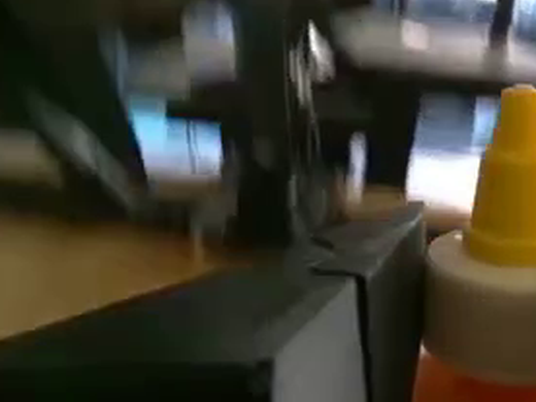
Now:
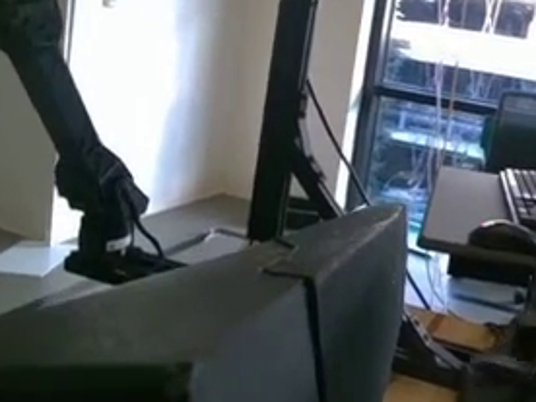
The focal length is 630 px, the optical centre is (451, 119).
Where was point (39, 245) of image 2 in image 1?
out of view
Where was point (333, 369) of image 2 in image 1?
on the gripper
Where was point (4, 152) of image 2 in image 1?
out of view
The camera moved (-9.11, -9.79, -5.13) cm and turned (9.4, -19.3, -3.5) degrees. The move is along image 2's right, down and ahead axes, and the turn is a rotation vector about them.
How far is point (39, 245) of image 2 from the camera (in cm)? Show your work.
Match in image 1: out of view, so can't triangulate
Estimated depth ≈ 287.2 cm
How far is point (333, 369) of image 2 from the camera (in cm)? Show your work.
Match in image 1: it moves with the camera, so can't triangulate
Estimated depth ≈ 6.3 cm
